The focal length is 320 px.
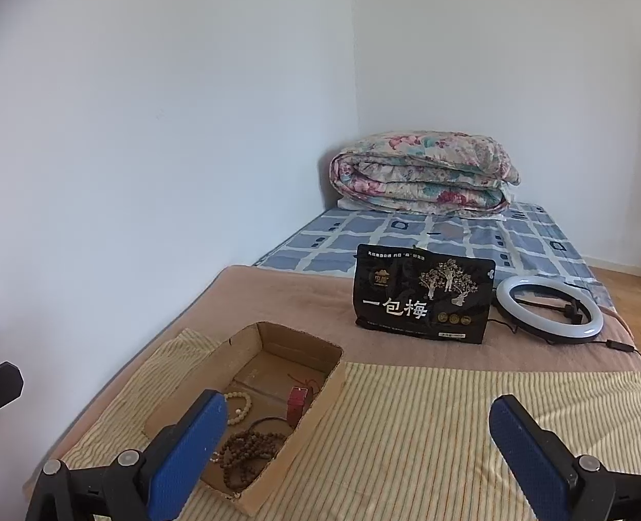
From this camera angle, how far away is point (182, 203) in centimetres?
65.2

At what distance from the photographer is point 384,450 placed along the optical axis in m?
0.325

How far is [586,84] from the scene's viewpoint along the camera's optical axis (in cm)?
99.6

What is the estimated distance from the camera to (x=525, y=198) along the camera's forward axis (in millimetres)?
1406

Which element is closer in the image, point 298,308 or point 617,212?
point 298,308

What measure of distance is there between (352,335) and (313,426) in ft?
0.688

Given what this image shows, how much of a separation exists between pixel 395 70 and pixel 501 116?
23.43 inches

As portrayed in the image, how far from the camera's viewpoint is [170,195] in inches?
24.29

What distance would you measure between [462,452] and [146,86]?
0.805 metres

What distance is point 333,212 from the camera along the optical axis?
1.316 metres

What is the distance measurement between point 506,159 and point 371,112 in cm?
80.6

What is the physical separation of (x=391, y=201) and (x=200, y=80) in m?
0.854

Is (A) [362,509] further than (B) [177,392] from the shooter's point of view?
No

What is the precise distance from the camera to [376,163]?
1.191m

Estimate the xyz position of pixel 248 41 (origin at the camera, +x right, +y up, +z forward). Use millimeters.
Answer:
(-221, 632, 733)

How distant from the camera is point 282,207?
1.052 metres

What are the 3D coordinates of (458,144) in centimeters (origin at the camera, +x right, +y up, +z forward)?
(49.9, 44.7, 104.8)

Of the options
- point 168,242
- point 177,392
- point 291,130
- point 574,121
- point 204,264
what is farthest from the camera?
point 574,121

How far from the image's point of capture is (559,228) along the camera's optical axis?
1031 millimetres

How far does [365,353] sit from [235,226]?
0.515 m

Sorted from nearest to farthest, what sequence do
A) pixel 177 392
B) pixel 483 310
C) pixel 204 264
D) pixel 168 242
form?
pixel 177 392 < pixel 483 310 < pixel 168 242 < pixel 204 264

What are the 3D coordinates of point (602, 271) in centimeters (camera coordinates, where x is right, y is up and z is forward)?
(161.5, -0.1, 129.0)

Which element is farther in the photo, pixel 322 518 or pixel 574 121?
pixel 574 121
